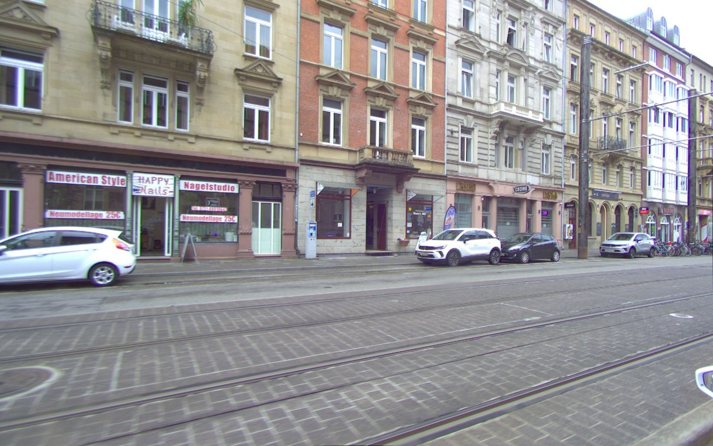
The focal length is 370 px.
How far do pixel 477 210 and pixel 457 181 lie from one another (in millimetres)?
2311

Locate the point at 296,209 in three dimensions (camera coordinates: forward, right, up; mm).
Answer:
(16679, -2874, 723)

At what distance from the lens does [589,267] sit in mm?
14378

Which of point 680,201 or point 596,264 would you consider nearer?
point 596,264

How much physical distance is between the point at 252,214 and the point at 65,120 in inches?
280

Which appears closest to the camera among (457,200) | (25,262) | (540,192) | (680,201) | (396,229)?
(25,262)

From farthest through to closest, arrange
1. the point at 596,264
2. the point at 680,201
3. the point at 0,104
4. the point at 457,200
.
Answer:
1. the point at 680,201
2. the point at 457,200
3. the point at 596,264
4. the point at 0,104

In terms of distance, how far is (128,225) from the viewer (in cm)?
1356

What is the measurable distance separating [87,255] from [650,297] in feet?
42.2

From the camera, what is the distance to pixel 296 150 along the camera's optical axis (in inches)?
658

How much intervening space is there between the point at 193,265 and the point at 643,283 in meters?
13.8

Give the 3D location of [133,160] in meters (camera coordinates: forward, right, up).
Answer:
(13.43, -8.28, 2.29)

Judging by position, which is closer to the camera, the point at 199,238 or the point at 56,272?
the point at 56,272

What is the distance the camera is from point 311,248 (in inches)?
640

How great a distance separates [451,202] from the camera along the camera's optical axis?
21.5 m

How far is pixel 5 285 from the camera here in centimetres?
880

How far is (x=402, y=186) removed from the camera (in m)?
19.6

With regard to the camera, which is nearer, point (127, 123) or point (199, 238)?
point (127, 123)

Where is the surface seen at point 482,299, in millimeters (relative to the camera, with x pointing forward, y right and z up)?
(7252, 2442, -1396)

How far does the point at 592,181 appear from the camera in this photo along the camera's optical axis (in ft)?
95.4

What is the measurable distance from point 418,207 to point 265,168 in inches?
397

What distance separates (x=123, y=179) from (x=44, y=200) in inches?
96.2

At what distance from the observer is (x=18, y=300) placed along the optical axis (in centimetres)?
703
